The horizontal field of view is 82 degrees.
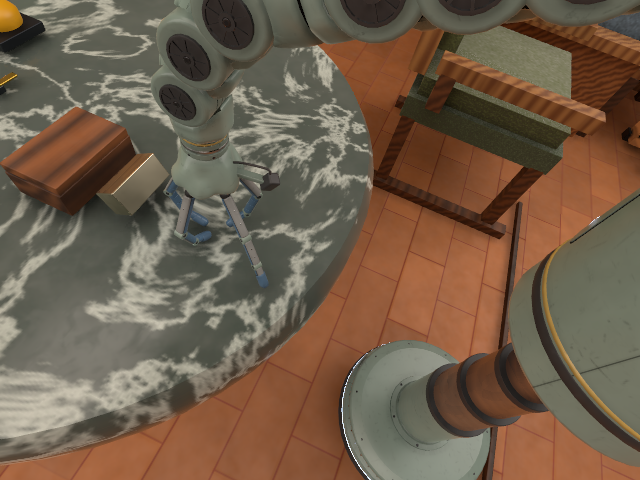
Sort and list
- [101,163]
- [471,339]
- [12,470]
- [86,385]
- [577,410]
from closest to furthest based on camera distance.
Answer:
[577,410], [86,385], [101,163], [12,470], [471,339]

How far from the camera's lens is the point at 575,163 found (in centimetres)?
224.9

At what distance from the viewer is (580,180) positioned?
2171 mm

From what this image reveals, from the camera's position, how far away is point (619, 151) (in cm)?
239.4

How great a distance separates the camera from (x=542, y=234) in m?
1.889

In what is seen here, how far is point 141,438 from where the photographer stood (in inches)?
45.06

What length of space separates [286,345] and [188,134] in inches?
42.80

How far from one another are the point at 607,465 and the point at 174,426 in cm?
153.7

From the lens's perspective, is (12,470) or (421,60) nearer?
(12,470)

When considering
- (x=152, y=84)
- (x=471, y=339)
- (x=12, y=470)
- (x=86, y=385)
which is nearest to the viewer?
(x=152, y=84)

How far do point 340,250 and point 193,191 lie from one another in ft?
0.928

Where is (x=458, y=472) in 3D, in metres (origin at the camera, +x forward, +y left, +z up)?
(0.997, -0.377, -0.632)

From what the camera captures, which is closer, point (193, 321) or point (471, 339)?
point (193, 321)

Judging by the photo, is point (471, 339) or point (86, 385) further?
point (471, 339)

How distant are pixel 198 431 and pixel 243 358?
0.817 metres

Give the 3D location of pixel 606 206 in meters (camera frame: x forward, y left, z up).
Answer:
(2.086, -1.630, 0.191)

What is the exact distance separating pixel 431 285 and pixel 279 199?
1.116m

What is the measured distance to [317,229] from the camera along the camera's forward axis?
67.3 cm

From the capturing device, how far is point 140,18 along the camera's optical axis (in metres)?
0.924

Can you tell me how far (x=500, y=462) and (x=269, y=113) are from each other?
4.504 ft

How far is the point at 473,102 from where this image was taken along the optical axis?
1.404 m

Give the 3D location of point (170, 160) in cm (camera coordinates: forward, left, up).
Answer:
(70.1, 28.6, 15.2)

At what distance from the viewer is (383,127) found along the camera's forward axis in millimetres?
2128
